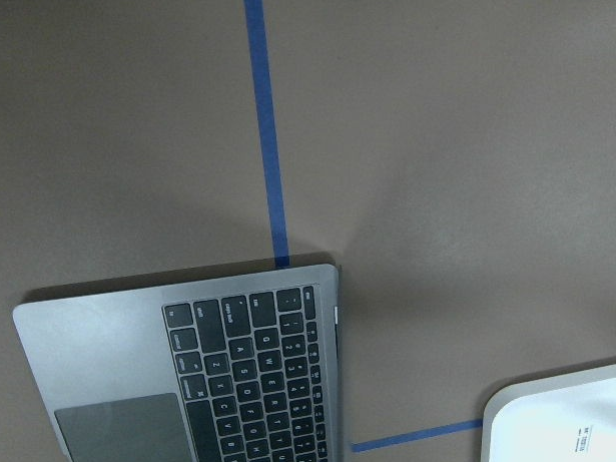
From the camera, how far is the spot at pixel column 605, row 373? 0.388 m.
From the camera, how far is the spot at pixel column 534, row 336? 0.372 m.
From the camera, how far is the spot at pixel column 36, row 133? 0.265 m.
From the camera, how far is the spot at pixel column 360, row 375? 0.363 m.
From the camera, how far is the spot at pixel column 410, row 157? 0.302 m.
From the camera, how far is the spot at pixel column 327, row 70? 0.275 m.
